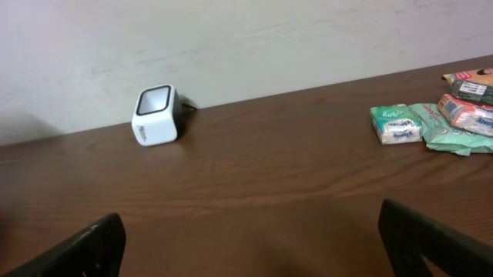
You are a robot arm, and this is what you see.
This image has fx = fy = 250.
Work out how far the gripper fingertips are from the dark green Zam-Buk box seen at [474, 92]. Roughly is fine.
391 mm
you're the gripper. is the teal packet seen at [445, 138] less than 170 mm from your fingertips?
No
